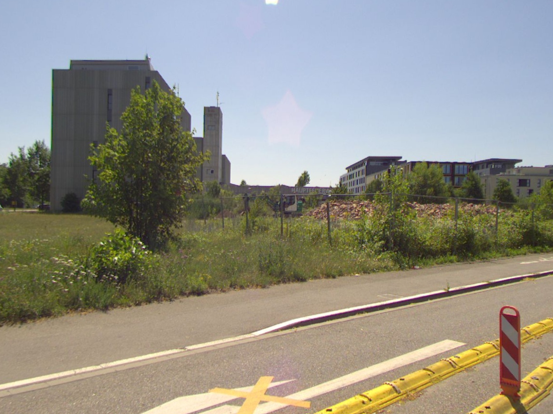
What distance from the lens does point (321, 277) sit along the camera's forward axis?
1030cm

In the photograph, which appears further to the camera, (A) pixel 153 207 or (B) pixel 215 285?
(A) pixel 153 207

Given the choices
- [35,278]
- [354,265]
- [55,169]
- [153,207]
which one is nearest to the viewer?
[35,278]

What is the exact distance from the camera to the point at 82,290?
7000 millimetres

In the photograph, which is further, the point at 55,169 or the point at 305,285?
the point at 55,169

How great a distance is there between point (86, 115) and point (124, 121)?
69.3 m

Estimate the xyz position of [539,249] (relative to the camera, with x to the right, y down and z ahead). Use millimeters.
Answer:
(10448, 1619, 19585)

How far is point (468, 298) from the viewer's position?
8.88 meters

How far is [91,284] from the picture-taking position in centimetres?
707

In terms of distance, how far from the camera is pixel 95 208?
582 inches

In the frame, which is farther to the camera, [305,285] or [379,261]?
[379,261]

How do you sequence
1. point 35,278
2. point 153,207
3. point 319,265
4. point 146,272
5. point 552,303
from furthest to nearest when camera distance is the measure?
1. point 153,207
2. point 319,265
3. point 552,303
4. point 146,272
5. point 35,278

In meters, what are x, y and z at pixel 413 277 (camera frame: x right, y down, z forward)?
(3.03, 1.53, 10.79)

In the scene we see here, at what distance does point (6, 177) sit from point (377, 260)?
80.4 m

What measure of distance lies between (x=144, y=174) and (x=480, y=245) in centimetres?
1199

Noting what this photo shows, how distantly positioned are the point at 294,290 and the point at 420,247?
7236mm

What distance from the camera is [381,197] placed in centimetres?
1467

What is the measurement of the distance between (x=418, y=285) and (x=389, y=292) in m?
1.26

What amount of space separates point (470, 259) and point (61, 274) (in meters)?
12.4

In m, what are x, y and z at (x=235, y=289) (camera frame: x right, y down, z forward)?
(-0.75, 1.44, 8.58)

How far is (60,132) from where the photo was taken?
7797 centimetres

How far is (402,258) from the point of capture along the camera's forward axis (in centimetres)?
1284

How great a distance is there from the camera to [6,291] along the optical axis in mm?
6489
